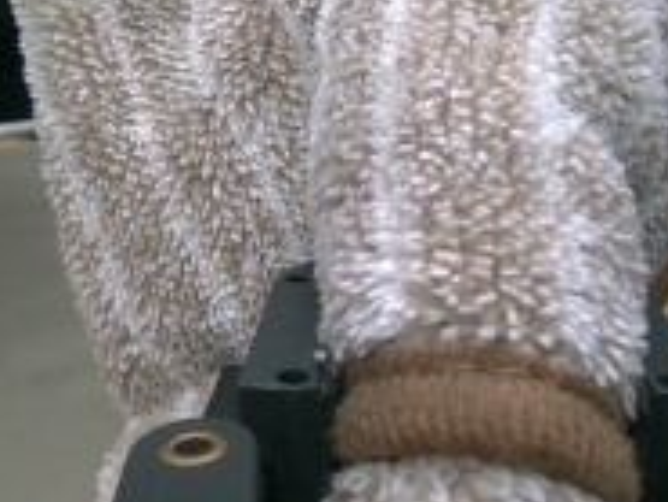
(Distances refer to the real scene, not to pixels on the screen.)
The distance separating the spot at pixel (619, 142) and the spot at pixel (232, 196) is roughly 53 millimetres.
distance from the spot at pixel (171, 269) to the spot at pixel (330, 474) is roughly 48 millimetres
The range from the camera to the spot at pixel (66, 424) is 314 millimetres.
